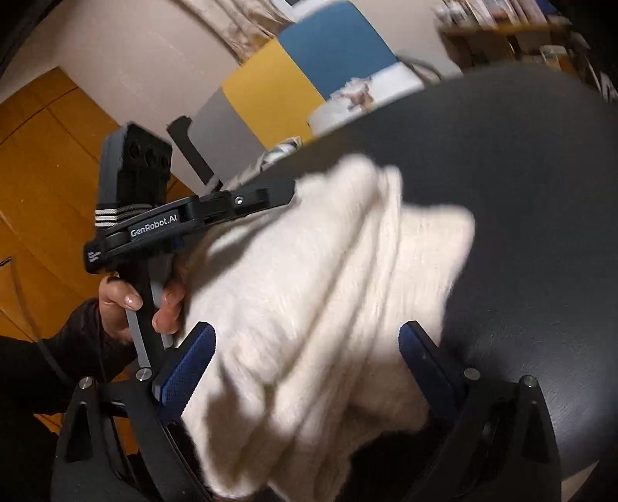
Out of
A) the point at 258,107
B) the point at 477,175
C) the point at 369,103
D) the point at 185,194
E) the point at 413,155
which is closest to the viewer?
the point at 477,175

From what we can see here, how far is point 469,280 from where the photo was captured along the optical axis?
0.117 m

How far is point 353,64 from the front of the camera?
2.358 ft

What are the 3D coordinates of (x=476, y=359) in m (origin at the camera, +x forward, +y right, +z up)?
(0.090, 0.087, -0.053)

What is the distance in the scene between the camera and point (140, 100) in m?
1.097

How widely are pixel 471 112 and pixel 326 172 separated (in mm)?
223

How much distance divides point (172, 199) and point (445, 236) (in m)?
1.872

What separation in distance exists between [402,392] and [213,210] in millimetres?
155

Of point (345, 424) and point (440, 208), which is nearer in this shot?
point (345, 424)

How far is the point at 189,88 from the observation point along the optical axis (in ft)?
3.508

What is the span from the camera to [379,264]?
0.150 meters

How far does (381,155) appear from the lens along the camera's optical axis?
25.9cm

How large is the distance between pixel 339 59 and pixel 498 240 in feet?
3.293

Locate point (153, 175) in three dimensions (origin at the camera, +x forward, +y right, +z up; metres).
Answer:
(0.171, -0.137, 0.073)

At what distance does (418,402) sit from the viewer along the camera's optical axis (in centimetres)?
9.3

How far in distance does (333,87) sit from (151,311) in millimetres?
1032

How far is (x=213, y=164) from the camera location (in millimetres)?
1224

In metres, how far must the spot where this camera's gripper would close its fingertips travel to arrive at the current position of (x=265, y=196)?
0.101

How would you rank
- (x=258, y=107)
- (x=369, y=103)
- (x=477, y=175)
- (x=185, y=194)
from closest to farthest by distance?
1. (x=477, y=175)
2. (x=369, y=103)
3. (x=258, y=107)
4. (x=185, y=194)

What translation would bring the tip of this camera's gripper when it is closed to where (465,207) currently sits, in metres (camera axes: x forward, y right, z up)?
(0.016, 0.118, 0.074)

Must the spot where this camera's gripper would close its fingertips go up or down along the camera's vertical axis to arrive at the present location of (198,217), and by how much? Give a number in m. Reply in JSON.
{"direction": "up", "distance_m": 0.061}

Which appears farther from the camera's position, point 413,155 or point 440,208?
point 413,155

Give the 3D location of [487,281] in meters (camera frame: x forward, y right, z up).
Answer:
(0.108, 0.106, -0.014)

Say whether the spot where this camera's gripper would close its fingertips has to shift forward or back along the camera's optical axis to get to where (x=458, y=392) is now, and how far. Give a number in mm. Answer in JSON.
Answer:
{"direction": "back", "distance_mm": 70}

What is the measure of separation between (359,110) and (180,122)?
3.774ft

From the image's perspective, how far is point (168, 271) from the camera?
6.69 inches

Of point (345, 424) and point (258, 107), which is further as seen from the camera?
point (258, 107)
